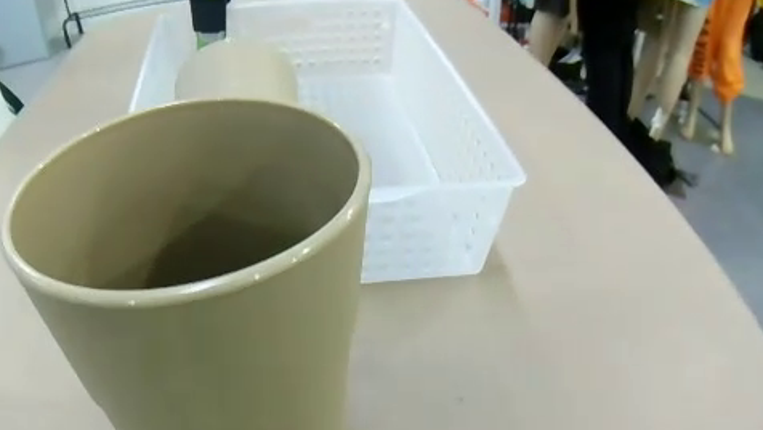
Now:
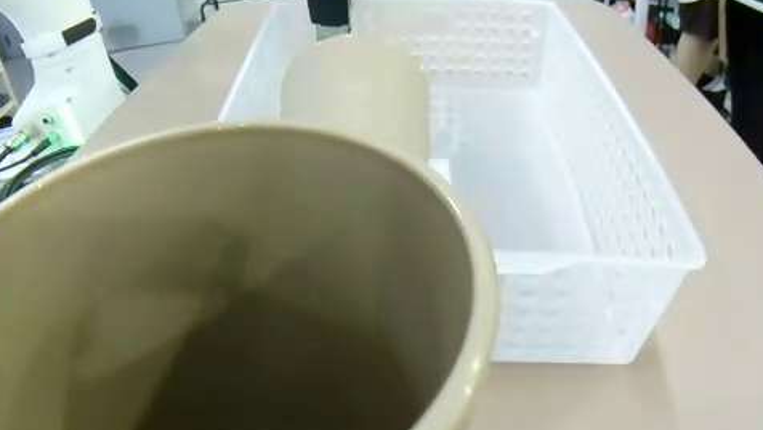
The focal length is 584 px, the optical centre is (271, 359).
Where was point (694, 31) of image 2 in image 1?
[547, 9]
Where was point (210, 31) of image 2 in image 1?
[89, 45]
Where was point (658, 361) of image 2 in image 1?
[503, 271]
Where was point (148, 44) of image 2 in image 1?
[13, 64]
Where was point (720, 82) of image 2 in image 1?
[576, 54]
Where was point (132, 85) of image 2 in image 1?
[16, 102]
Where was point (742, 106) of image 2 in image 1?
[595, 73]
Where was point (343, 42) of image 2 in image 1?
[223, 46]
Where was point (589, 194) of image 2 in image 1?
[436, 153]
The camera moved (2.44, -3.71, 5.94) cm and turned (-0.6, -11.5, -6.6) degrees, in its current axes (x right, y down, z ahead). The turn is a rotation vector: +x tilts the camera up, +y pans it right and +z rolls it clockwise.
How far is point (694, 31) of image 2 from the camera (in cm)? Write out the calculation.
Same point in image 1: (547, 9)
Lens distortion: too large to triangulate
Depth by eye ≈ 139.9 cm
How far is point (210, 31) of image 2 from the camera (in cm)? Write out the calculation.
Same point in image 1: (89, 45)
Lens distortion: too large to triangulate
Depth by eye ≈ 68.9 cm
